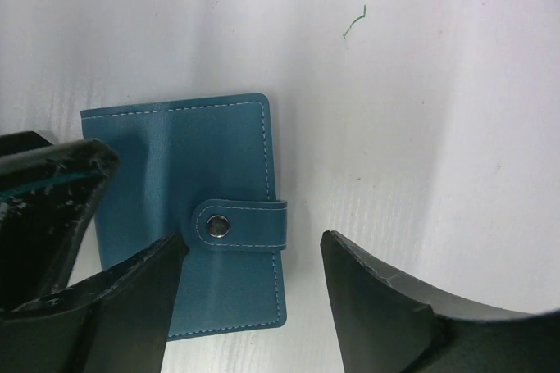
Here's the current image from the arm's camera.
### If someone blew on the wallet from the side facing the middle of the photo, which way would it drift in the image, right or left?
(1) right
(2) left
2

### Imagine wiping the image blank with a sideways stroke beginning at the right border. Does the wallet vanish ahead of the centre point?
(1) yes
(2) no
2

